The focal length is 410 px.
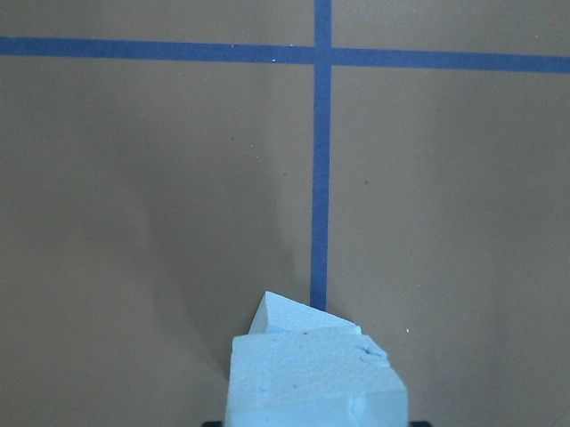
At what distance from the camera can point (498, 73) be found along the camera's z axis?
9.79 inches

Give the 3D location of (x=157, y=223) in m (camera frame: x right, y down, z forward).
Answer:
(-0.074, 0.005, 0.239)

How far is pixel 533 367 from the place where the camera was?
268 mm

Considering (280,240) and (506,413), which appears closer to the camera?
(280,240)

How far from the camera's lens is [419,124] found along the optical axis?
0.247m

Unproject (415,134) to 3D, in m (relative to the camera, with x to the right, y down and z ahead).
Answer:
(0.078, -0.048, 0.248)

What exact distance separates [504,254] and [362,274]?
0.092 m

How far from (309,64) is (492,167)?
128 millimetres

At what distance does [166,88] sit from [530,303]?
25.9 cm

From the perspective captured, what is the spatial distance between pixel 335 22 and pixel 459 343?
0.210 m

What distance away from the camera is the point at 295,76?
238 millimetres

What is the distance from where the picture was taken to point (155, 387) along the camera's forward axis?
0.811 ft

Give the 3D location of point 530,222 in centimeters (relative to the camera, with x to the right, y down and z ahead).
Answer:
(15.4, 0.5, 25.9)

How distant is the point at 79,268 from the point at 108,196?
0.147 feet

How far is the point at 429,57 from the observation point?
244 mm

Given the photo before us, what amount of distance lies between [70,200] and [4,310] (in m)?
0.074

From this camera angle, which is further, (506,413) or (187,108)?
(506,413)

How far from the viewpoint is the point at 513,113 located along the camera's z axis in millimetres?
252

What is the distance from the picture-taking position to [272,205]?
9.59 inches

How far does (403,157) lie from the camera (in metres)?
0.248

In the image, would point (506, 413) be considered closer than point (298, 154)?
No
